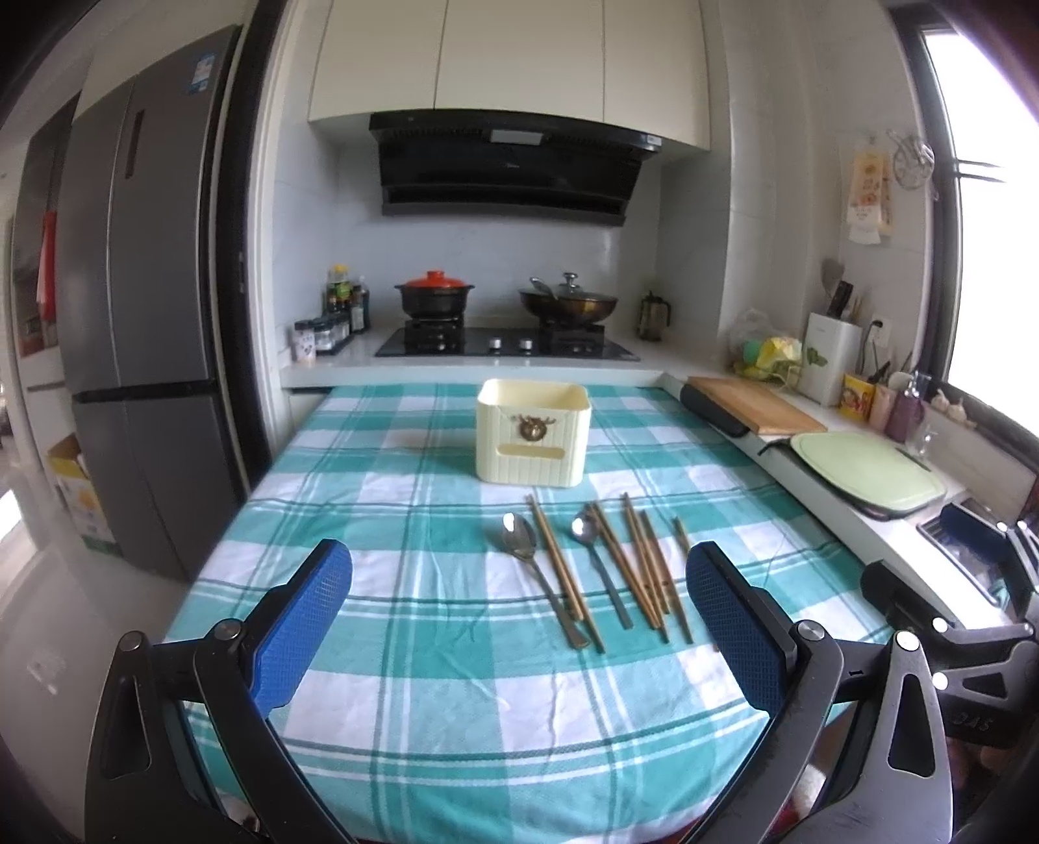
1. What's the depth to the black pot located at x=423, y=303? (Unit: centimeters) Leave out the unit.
113.2
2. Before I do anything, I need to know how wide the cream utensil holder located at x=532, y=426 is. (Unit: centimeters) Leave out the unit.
15.8
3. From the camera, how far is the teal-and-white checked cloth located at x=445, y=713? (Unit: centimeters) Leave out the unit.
26.0
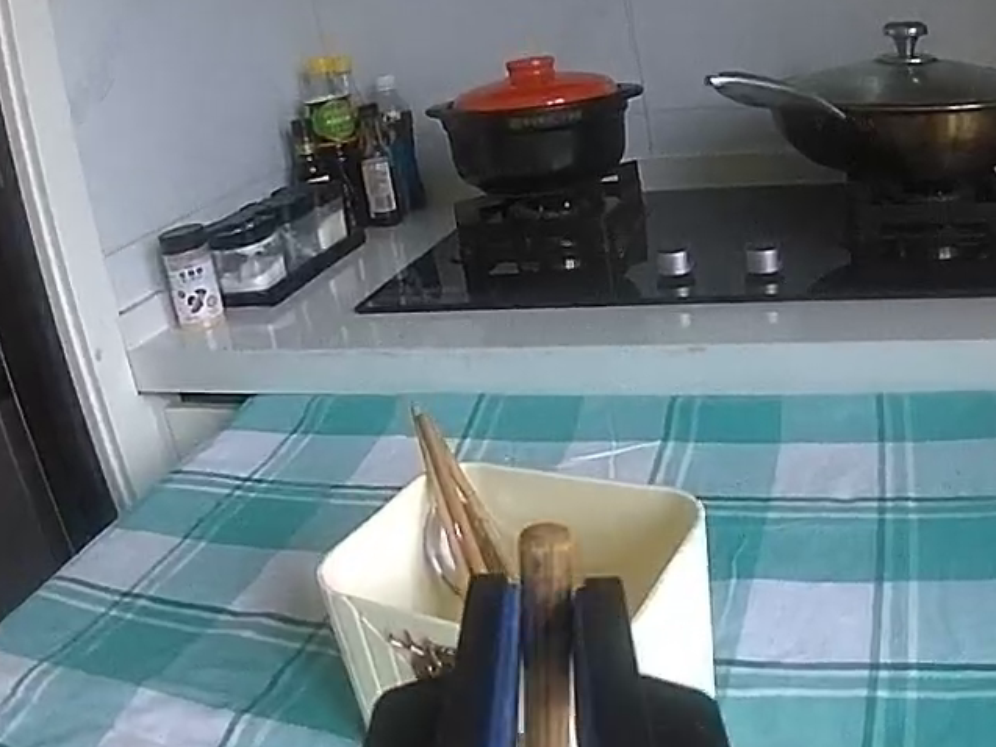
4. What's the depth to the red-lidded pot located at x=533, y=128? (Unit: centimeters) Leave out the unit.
102.5
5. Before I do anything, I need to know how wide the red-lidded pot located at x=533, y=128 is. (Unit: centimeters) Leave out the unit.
20.7
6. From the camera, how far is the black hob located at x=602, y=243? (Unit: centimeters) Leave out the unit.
105.9
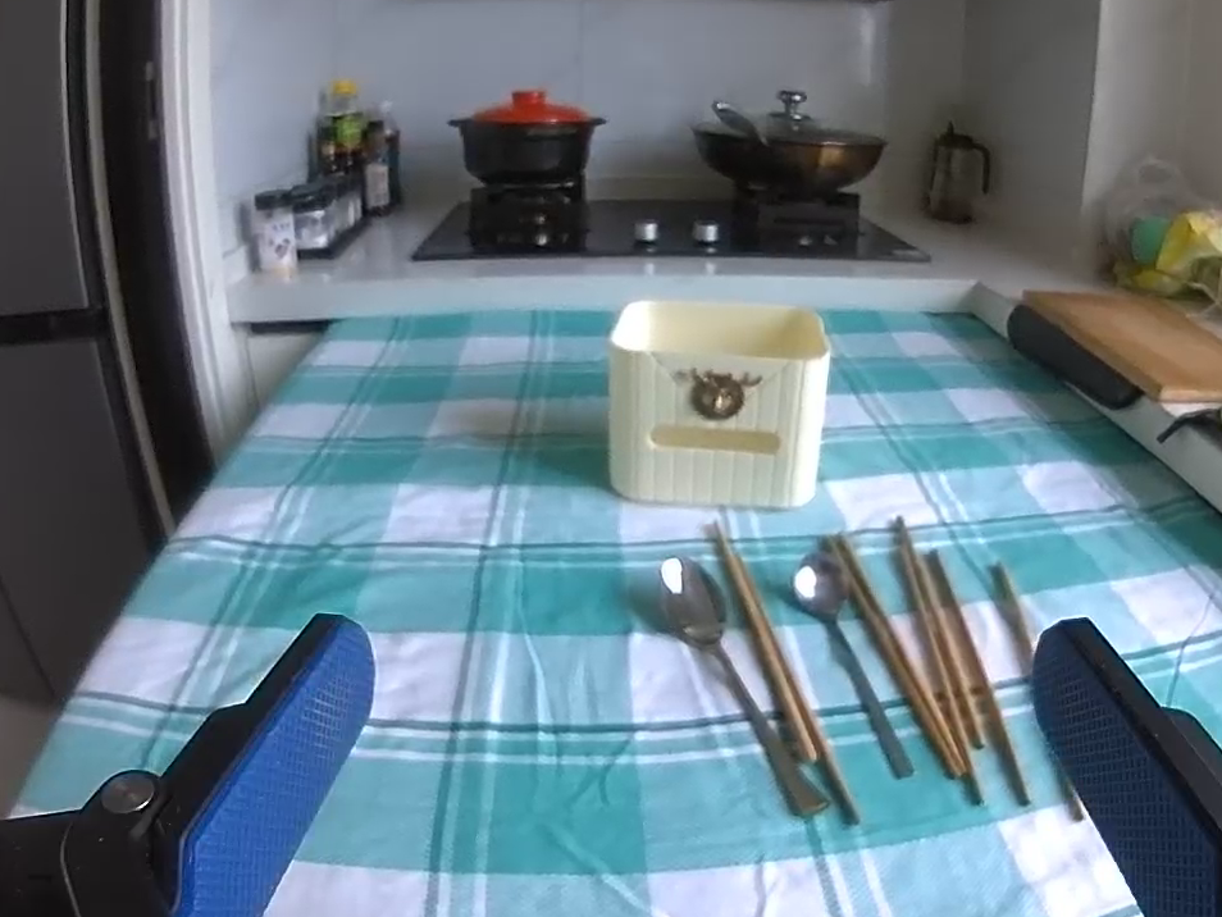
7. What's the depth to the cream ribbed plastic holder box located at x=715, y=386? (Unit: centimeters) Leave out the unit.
56.7
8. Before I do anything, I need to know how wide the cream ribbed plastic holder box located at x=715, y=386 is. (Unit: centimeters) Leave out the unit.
15.7
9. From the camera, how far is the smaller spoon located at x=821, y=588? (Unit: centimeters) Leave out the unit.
49.7
